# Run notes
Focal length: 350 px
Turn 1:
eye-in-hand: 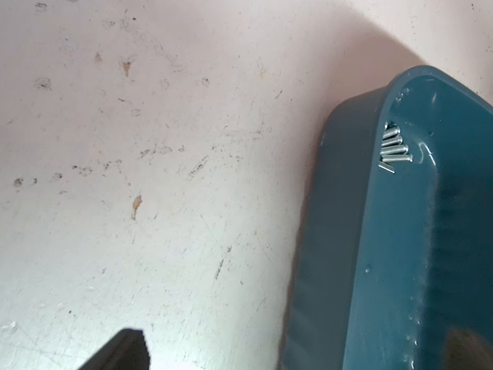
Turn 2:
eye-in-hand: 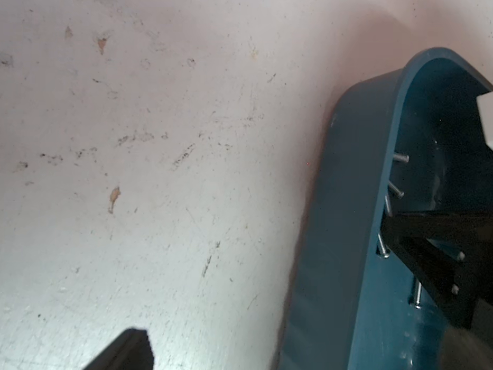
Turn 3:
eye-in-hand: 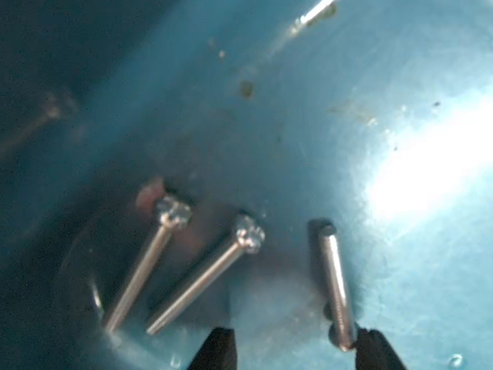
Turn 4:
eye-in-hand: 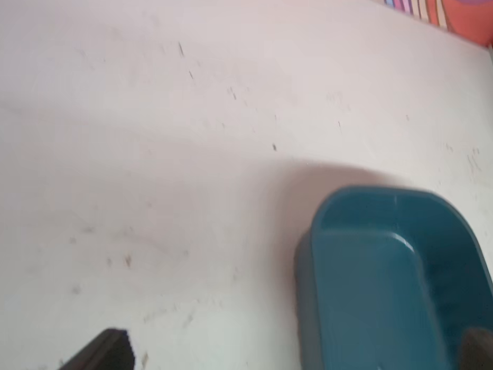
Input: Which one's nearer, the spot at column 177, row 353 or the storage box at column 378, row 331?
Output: The spot at column 177, row 353.
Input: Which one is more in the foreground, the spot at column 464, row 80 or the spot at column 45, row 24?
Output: The spot at column 45, row 24.
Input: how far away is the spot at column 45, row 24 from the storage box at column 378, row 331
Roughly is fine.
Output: Approx. 38 centimetres.
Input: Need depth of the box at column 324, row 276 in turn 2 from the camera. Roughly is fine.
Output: Approx. 20 centimetres.
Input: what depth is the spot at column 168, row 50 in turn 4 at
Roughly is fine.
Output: Approx. 35 centimetres.
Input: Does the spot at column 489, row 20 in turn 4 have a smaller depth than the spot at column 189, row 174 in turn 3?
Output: Nope.
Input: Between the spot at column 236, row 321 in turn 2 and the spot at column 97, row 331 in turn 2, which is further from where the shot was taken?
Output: The spot at column 236, row 321 in turn 2.
